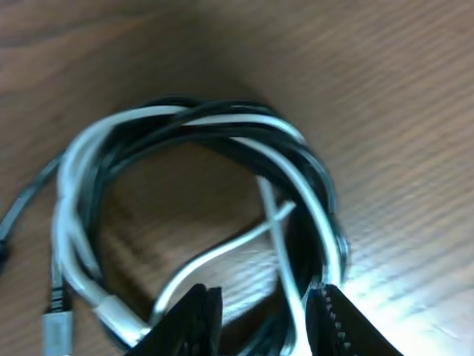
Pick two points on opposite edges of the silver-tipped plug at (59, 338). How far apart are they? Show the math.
Real size ≈ 1.2 cm
Edge pixels: (42, 338), (72, 338)
Apparent size = 72 − 42 = 30 px
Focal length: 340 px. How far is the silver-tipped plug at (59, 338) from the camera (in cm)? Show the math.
Depth = focal length × real size ÷ apparent size = 340 × 1.2 ÷ 30 = 13.6 cm
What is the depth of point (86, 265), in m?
0.129
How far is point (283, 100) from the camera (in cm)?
14.3
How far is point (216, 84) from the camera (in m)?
0.142
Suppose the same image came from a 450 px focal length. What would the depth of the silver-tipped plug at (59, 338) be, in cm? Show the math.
Depth = focal length × real size ÷ apparent size = 450 × 1.2 ÷ 30 = 18.0 cm
